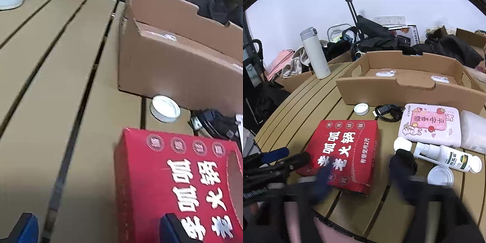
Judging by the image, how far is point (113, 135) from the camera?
0.656 feet

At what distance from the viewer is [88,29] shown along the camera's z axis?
1.050 feet

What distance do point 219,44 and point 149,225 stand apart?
0.391 meters

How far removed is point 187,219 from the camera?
0.426ft

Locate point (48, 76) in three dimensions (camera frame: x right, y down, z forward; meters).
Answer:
(-0.072, -0.046, 0.226)

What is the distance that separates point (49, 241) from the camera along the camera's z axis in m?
0.127

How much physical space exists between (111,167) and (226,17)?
0.554m

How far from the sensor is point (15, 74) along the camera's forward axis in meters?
0.216

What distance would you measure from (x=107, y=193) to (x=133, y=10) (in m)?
0.318

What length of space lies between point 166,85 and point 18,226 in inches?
7.49

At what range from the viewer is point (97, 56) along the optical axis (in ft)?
0.922

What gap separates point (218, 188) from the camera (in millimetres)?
151

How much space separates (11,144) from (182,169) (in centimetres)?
12.5

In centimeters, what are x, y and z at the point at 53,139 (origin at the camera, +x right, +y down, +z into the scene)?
(-5.2, 1.4, 17.8)

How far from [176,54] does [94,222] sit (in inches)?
6.29

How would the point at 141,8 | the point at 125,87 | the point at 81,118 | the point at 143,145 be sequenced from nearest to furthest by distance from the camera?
the point at 143,145 → the point at 81,118 → the point at 125,87 → the point at 141,8

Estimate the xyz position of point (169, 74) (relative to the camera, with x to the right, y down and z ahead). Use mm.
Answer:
(47, -46, 226)

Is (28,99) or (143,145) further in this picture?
(28,99)

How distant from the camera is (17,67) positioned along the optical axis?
22.4 cm

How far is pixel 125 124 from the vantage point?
212 mm

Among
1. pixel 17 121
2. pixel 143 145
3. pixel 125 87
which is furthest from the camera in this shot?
pixel 125 87

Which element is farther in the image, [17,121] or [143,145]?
[17,121]

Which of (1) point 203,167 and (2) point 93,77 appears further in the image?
(2) point 93,77
